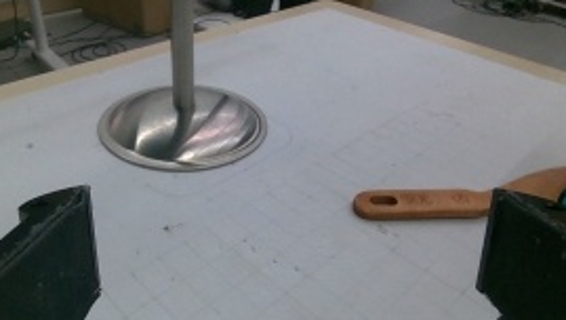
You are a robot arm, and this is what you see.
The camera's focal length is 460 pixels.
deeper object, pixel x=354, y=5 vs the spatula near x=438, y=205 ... pixel x=354, y=5
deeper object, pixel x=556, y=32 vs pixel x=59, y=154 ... pixel x=556, y=32
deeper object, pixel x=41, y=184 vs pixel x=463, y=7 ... pixel x=463, y=7
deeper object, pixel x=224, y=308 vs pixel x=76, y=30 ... pixel x=76, y=30
